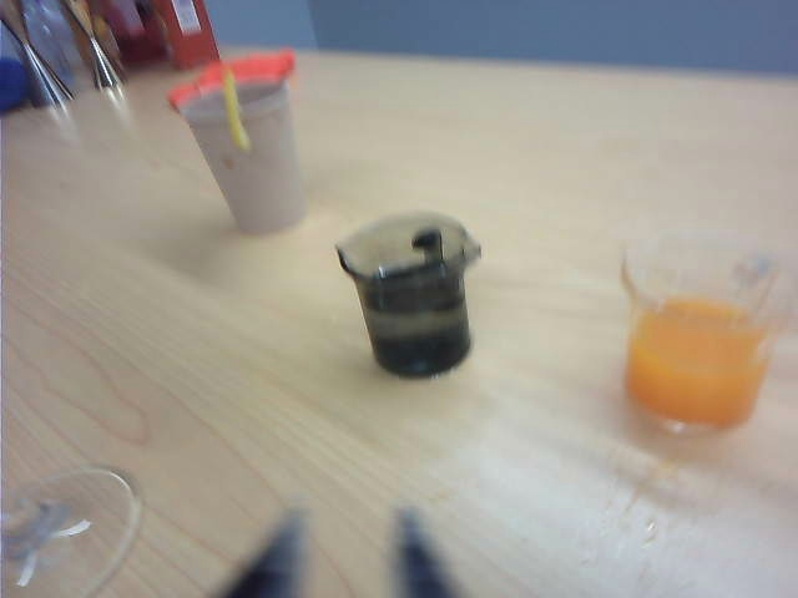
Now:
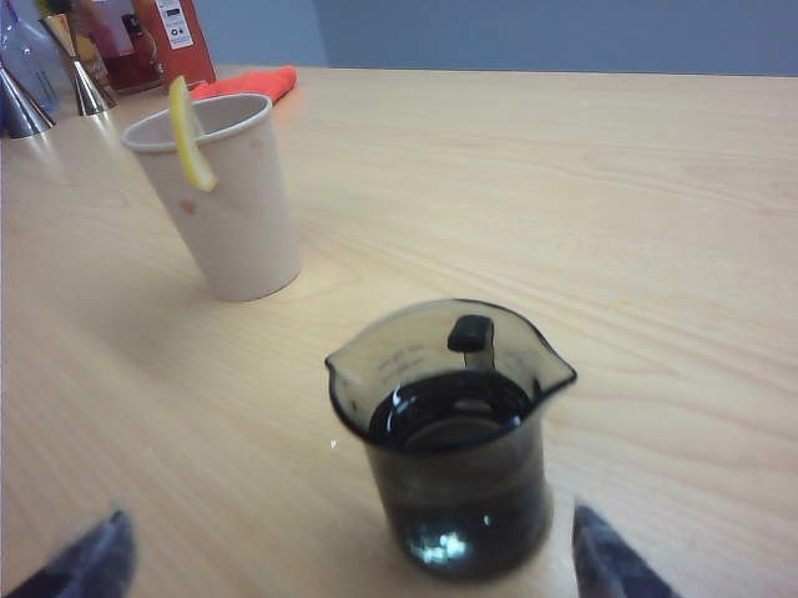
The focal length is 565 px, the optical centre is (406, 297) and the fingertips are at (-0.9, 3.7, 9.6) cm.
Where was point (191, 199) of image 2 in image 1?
[230, 158]
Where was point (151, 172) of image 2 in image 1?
[198, 136]
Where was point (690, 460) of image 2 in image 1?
[564, 317]
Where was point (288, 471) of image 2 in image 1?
[306, 332]
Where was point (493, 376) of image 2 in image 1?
[441, 263]
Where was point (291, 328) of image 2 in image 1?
[301, 251]
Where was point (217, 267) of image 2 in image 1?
[247, 208]
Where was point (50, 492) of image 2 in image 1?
[141, 349]
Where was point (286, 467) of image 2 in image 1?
[304, 330]
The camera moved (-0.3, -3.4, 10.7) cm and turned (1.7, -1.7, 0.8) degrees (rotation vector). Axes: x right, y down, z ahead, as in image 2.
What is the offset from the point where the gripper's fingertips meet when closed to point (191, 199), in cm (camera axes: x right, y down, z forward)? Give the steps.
Match in image 1: (230, 158)
Lens distortion: small
Corrected for the turn = (230, 158) rotated by (-1.7, 1.7, -0.8) degrees = (248, 179)
Shift in x = 248 - 191 = 57 px
Pixels from centre = 248 - 406 = -158 px
Depth = (focal length × move right - pixels from centre × move ahead) / shift = (565 × (-0.3) - (-158) × 10.7) / 57 = (-169.5 - (-1690.6)) / 57 = 1521.1 / 57 = 26.7 cm
Right of the camera = (x - centre x) × depth / focal length = (191 - 406) × 26.7 / 565 = -10.2 cm
Down from the camera = (y - centre y) × depth / focal length = (199 - 297) × 26.7 / 565 = -4.6 cm
From the fingertips = (right, down, depth) - fingertips = (-10.2, -4.6, 26.7) - (-0.9, 3.7, 9.6) = (-9.3, -8.3, 17.1) cm
Between the fingers? no
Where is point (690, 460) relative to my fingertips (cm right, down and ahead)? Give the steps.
Match in image 1: (564, 317)
Lens distortion: small
Corrected for the turn = (564, 317) rotated by (-1.7, 1.7, -0.8) degrees = (583, 332)
Shift in y = 332 - 460 = -128 px
Pixels from centre = 332 - 297 = 35 px
Depth = (focal length × move down - pixels from centre × move ahead) / shift = (565 × (-3.4) - 35 × 10.7) / (-128) = (-1921 - 374.5) / (-128) = -2295.5 / (-128) = 17.9 cm
Right of the camera = (x - centre x) × depth / focal length = (690 - 406) × 17.9 / 565 = 9.0 cm
Down from the camera = (y - centre y) × depth / focal length = (460 - 297) × 17.9 / 565 = 5.2 cm
From the fingertips = (right, down, depth) - fingertips = (9.0, 5.2, 17.9) - (-0.9, 3.7, 9.6) = (9.9, 1.5, 8.3) cm
Between the fingers? no
